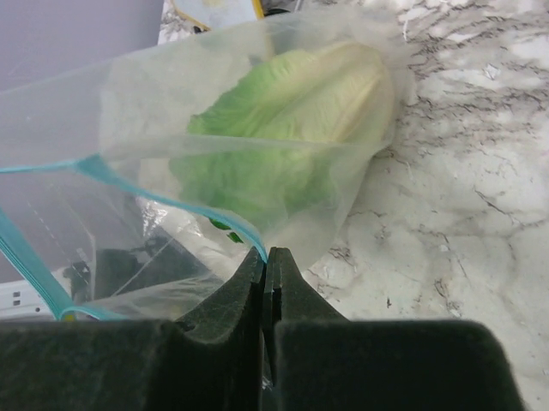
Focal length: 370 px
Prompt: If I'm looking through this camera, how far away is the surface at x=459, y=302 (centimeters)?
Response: I'd estimate 25.1 centimeters.

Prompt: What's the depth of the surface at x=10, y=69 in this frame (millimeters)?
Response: The surface at x=10, y=69 sits about 603 millimeters away.

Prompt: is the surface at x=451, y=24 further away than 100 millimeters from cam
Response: yes

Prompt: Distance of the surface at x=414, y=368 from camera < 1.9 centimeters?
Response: no

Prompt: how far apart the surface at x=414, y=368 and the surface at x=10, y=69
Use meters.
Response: I'd say 0.753 meters.

